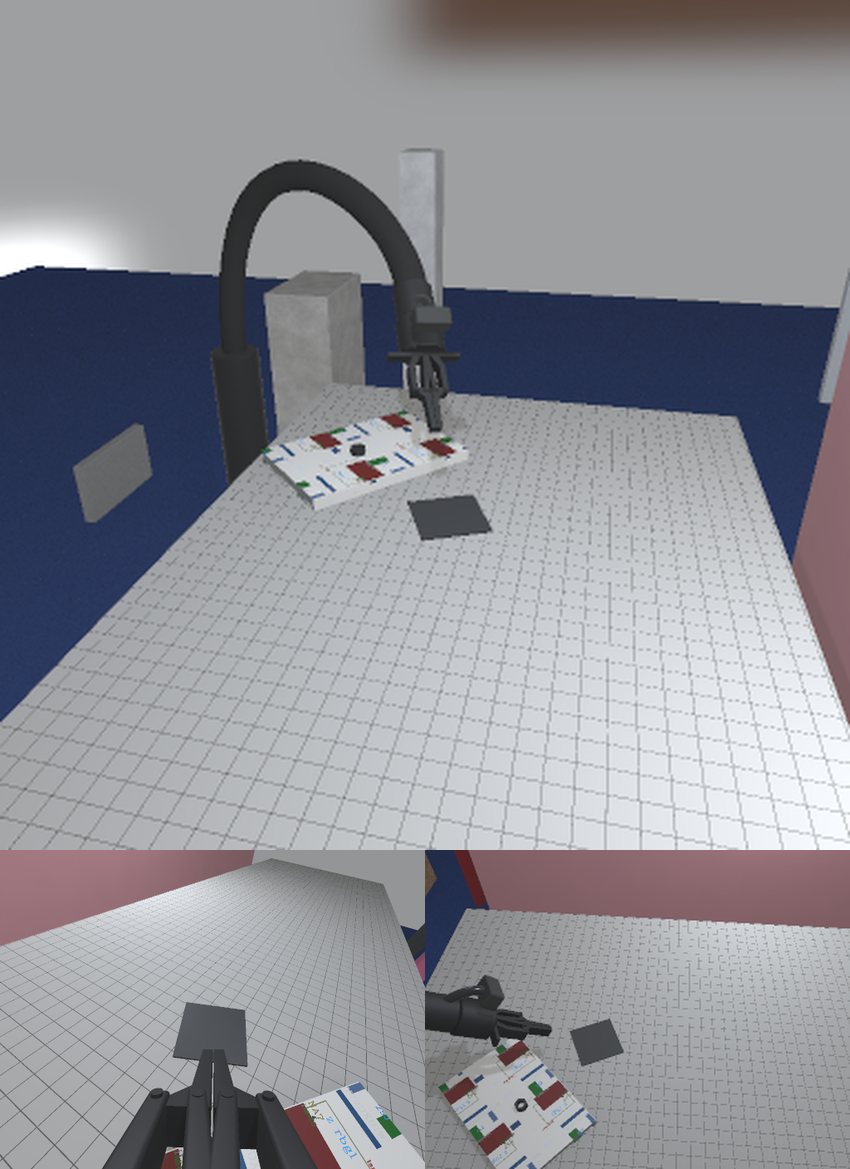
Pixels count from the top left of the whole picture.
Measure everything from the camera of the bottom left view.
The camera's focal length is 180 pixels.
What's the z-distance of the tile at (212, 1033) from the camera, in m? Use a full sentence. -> The tile at (212, 1033) sits 0.228 metres from the camera.
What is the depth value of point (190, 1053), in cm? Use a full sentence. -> In this image, the depth of point (190, 1053) is roughly 20.7 centimetres.
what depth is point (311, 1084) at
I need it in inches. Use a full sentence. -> From where the picture was taken, point (311, 1084) is about 7.9 inches away.
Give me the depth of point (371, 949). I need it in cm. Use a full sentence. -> The distance between the lens and point (371, 949) is 44.7 centimetres.
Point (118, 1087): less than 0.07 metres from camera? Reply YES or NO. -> NO
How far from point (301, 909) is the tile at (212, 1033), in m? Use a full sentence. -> In the real scene, the tile at (212, 1033) and point (301, 909) are separated by 0.580 metres, point to point.
